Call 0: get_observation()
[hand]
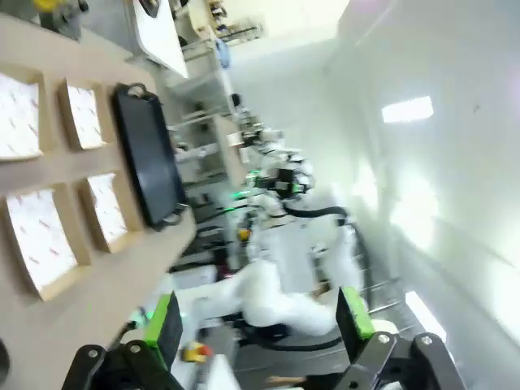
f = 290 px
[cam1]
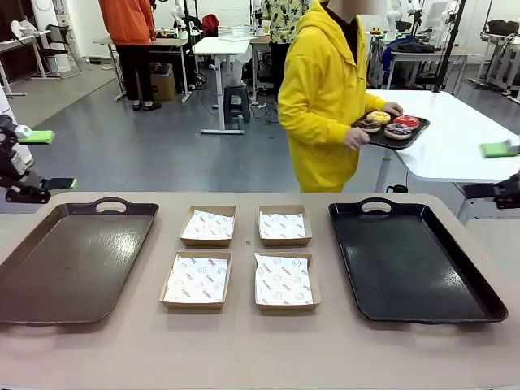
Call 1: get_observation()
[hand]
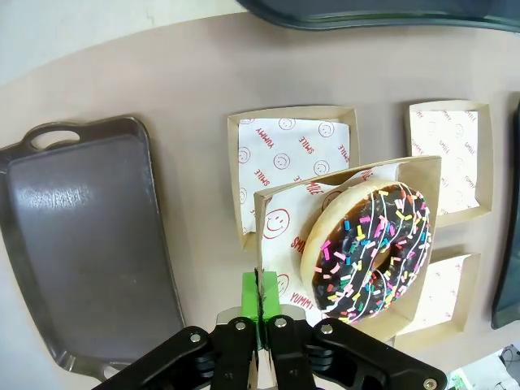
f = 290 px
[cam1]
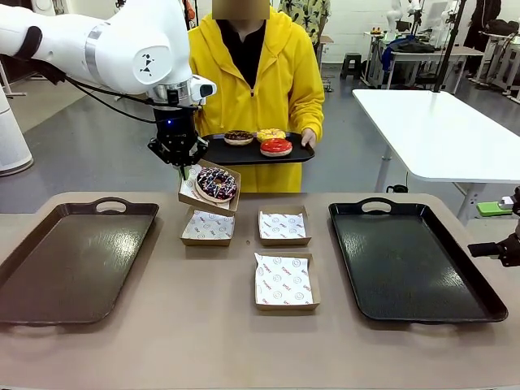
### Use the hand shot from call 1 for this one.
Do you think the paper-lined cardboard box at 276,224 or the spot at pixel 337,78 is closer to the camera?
paper-lined cardboard box at 276,224

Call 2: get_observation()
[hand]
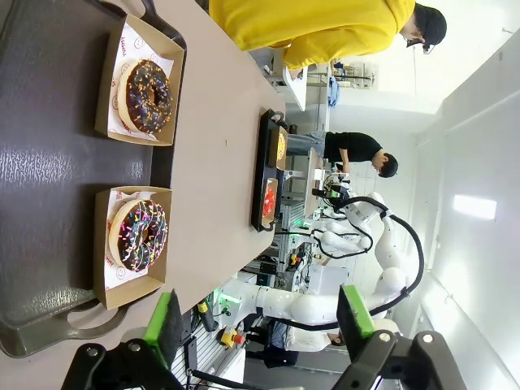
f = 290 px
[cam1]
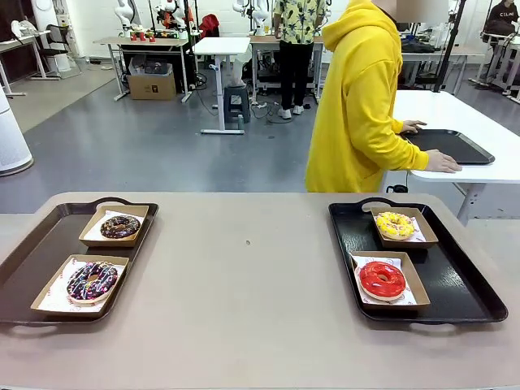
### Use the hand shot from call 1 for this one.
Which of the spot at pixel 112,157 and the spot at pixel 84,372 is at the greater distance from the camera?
spot at pixel 84,372

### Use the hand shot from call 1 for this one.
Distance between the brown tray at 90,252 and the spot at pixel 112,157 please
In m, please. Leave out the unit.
0.13

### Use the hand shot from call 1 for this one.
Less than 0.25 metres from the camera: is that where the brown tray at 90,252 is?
No.

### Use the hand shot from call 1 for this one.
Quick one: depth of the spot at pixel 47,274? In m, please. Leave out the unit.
0.35

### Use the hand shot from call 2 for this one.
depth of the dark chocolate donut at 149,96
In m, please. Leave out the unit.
0.32

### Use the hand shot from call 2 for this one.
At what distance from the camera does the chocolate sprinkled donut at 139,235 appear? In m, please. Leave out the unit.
0.34

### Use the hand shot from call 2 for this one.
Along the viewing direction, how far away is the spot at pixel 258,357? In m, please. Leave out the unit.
3.10

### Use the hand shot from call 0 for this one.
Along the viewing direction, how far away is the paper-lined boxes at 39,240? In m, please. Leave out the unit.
0.33

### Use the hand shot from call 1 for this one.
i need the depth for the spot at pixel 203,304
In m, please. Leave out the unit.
0.36

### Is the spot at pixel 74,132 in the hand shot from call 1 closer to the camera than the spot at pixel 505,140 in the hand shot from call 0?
Yes.

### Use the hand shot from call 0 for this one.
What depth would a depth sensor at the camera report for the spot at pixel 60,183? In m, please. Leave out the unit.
0.38

